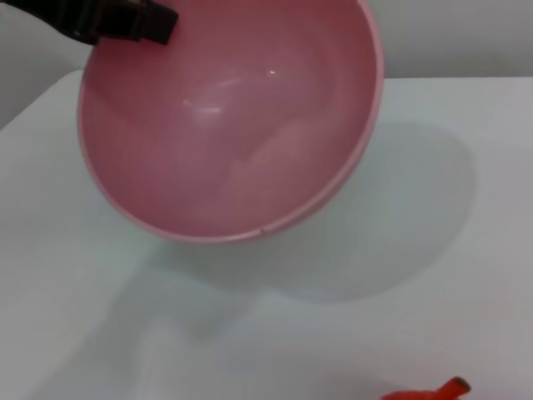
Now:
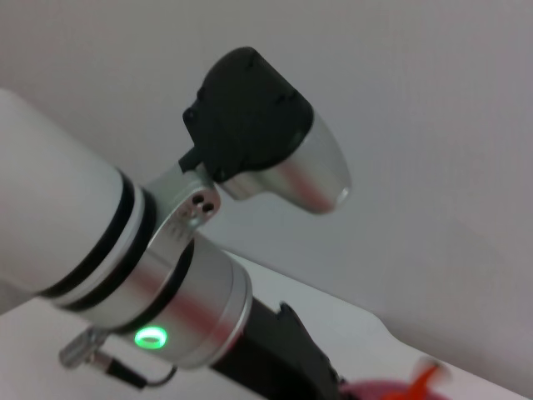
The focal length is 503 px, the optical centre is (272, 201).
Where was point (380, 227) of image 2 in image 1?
out of view
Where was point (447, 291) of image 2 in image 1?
out of view
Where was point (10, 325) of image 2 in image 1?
out of view
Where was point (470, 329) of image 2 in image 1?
[418, 27]
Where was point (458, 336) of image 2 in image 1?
[407, 43]
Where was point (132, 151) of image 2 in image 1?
out of view
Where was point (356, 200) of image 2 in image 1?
out of view
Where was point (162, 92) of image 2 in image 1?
out of view
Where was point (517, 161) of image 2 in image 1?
out of view
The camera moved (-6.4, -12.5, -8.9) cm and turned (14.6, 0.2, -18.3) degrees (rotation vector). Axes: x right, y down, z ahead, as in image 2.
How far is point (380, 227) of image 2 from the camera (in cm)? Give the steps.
In image 1: out of view, so can't triangulate
Depth by eye ≈ 53.7 cm
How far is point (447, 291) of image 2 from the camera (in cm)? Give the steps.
In image 1: out of view, so can't triangulate
Depth by eye ≈ 52.7 cm
